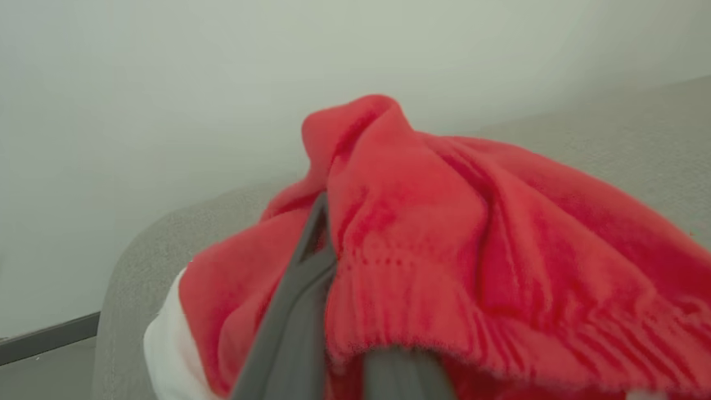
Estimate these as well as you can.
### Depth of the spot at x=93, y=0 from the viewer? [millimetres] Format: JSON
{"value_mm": 409}

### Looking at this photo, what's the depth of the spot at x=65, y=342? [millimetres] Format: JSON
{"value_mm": 635}

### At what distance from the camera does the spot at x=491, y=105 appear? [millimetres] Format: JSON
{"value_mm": 784}

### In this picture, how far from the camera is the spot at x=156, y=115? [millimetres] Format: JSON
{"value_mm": 513}

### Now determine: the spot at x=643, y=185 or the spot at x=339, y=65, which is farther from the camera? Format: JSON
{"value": "spot at x=339, y=65"}

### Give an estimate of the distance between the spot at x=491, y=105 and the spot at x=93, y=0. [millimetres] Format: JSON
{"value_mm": 656}

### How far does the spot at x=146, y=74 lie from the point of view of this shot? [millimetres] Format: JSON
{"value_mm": 478}

